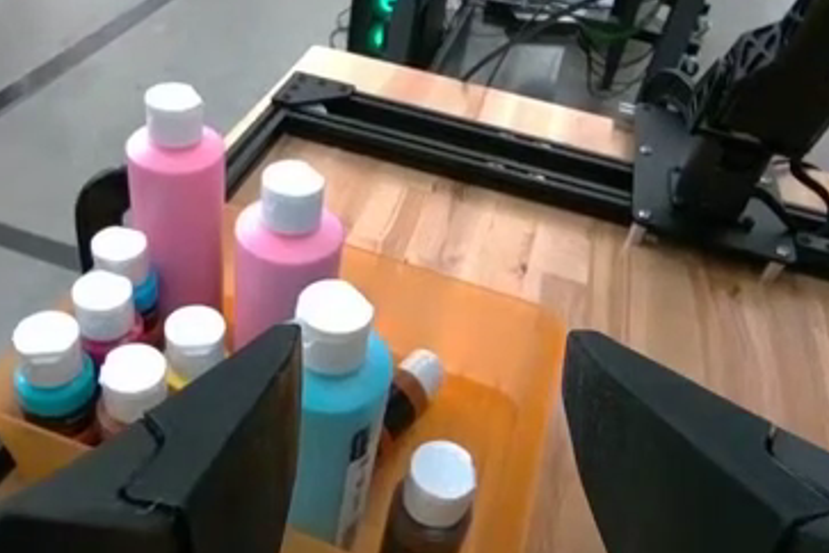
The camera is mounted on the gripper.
The orange tray at pixel column 492, row 433, left or right of the fingertips, and how much (millimetres)? Roughly is fine. Tell me briefly.
=> That's 60 millimeters to the right.
How far in front of the tool tip does the orange tray at pixel column 492, row 433 sit along the approach axis, ignoring sideways offset (millimetres)? Roughly is fine. Tell me briefly.
=> 271 millimeters in the pointing direction.
Is 130 millimeters more than the distance from the fingertips to the tray stand paint bottles at pixel column 195, row 206? (Y/N)
=> N.
